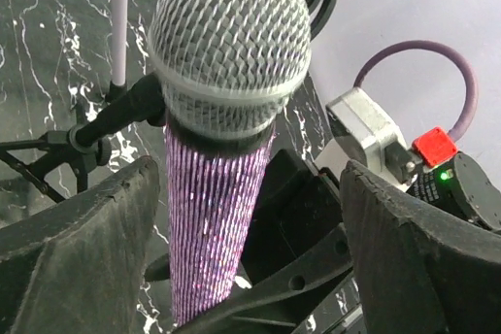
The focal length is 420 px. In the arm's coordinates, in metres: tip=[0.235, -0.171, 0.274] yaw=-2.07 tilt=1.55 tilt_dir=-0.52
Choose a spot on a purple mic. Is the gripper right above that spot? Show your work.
Purple mic: pixel (229, 33)
Where the gripper would land: (241, 170)
Gap right in the picture ~ -0.044 m
Gap up in the picture ~ 0.009 m
Picture right, in the arm's axes = (cos(yaw), sin(yaw)) = (cos(-2.07), sin(-2.07)) = (-0.479, -0.878)
Picture up, in the arm's axes = (-sin(yaw), cos(yaw)) = (0.878, -0.479)
Move = gap right * picture right + gap up * picture up = -0.044 * (-0.479, -0.878) + 0.009 * (0.878, -0.479) = (0.029, 0.034) m
New position = tip + move = (0.235, -0.171) + (0.029, 0.034) = (0.264, -0.137) m
Distance to move = sqrt(0.029**2 + 0.034**2) = 0.045 m
Lined up (within 0.02 m)? 0.045 >= 0.02, so no
